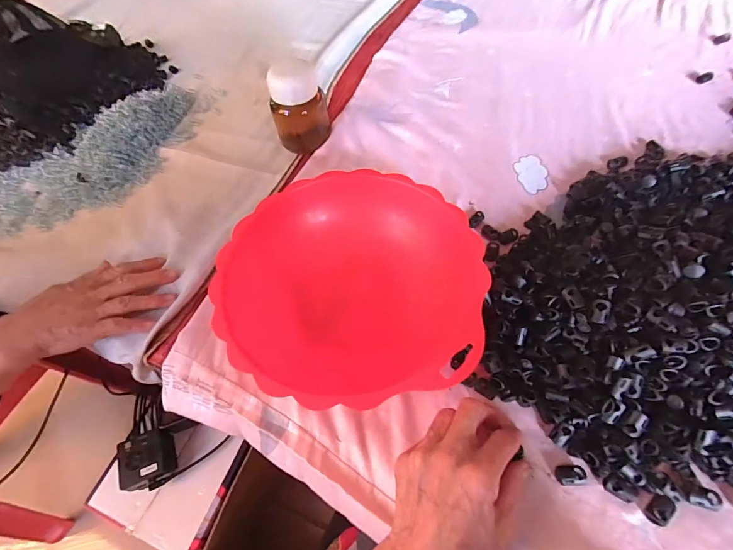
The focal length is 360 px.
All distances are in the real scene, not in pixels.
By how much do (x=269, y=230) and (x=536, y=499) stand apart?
0.33 m

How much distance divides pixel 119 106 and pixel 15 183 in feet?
0.64

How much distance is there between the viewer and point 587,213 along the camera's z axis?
1.318 feet

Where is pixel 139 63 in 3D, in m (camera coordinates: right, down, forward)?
(-0.423, -0.393, 0.664)

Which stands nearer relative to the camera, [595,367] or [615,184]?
[595,367]

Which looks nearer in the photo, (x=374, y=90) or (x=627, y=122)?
(x=627, y=122)

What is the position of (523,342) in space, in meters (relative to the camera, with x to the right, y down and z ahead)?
(0.141, 0.061, 0.323)

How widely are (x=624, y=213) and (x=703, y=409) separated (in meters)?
0.19

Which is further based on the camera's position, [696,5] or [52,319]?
[696,5]

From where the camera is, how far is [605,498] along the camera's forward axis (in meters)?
0.27

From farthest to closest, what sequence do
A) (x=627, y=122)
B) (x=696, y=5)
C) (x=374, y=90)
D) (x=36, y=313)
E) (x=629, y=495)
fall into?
(x=696, y=5) → (x=374, y=90) → (x=627, y=122) → (x=36, y=313) → (x=629, y=495)

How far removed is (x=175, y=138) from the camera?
56.1 cm

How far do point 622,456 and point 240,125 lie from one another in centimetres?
62.7

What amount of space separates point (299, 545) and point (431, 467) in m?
0.59

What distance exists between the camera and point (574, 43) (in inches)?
24.31

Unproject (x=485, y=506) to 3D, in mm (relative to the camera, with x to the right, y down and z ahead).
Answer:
(76, 148, 225)

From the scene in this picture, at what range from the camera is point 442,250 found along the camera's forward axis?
1.102 feet

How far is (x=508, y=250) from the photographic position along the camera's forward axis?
39.6 centimetres

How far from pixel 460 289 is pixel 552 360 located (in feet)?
0.32

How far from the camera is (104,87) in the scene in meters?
0.60

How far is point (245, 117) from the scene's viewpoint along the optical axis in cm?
58.4

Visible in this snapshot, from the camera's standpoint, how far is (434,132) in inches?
20.53

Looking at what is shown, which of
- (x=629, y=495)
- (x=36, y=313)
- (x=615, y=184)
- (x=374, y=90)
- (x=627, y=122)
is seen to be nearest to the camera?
(x=629, y=495)
